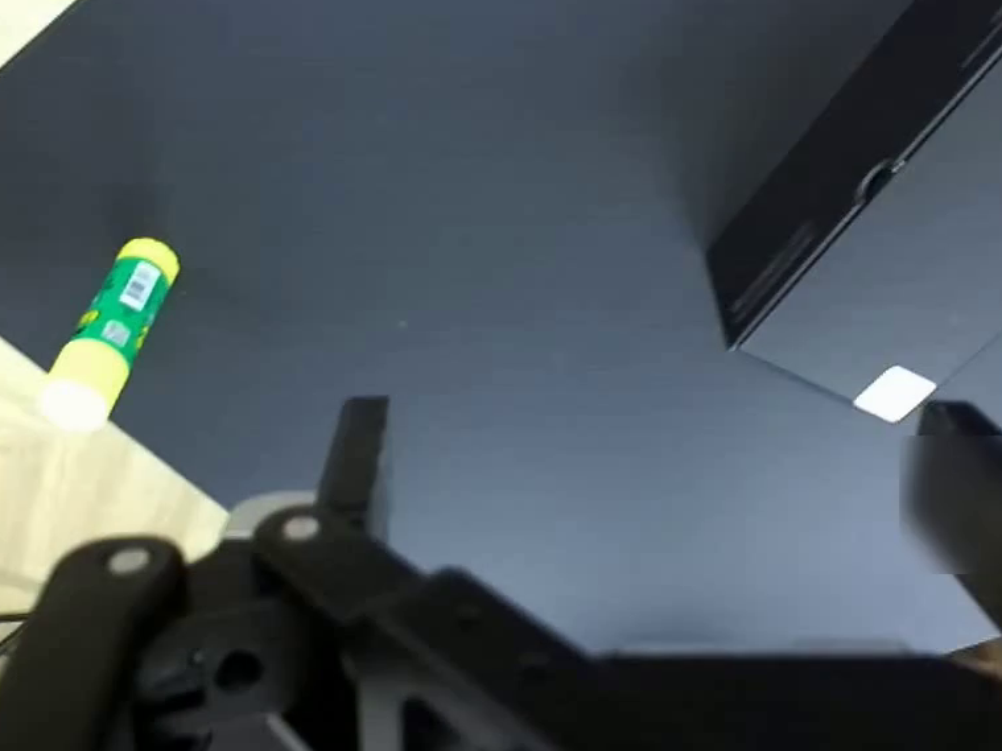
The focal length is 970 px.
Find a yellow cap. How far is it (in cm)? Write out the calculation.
Location: (86, 375)
Endpoints: (61, 427), (104, 342)
Size in pixels = √((104 − 61)² + (427 − 342)²) = 95 px
Physical size ≈ 4.1 cm
Depth = focal length × physical size / size in pixels = 970 × 4.1 / 95 = 41.9 cm
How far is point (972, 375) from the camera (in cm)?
54.5
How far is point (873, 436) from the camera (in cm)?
57.9
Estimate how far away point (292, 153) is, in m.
0.47
